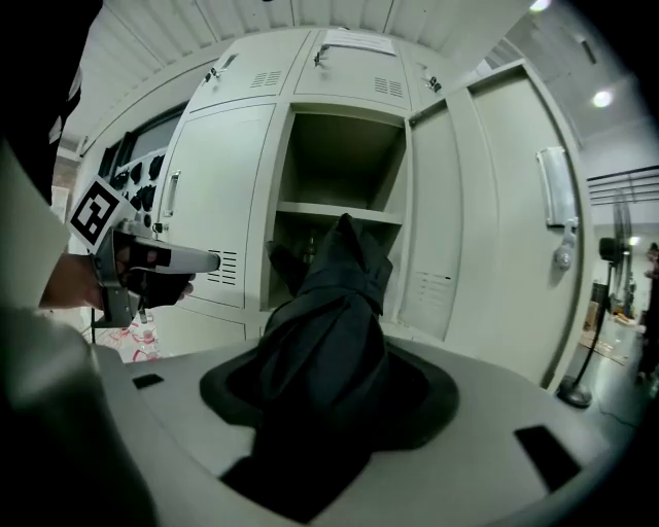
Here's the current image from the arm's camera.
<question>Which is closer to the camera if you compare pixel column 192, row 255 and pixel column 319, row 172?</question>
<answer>pixel column 192, row 255</answer>
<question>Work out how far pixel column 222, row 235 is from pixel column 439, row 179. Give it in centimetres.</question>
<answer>about 38.1 cm</answer>
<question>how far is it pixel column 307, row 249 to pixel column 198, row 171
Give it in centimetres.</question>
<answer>about 44.1 cm</answer>
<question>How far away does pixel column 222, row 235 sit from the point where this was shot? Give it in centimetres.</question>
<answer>about 24.6 cm</answer>
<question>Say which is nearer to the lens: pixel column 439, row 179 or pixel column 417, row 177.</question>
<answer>pixel column 439, row 179</answer>
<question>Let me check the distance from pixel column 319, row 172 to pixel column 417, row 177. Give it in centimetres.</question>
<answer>about 44.5 cm</answer>
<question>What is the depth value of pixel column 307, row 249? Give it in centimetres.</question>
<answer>about 61.3 cm</answer>
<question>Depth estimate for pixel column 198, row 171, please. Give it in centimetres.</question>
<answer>about 23.6 cm</answer>
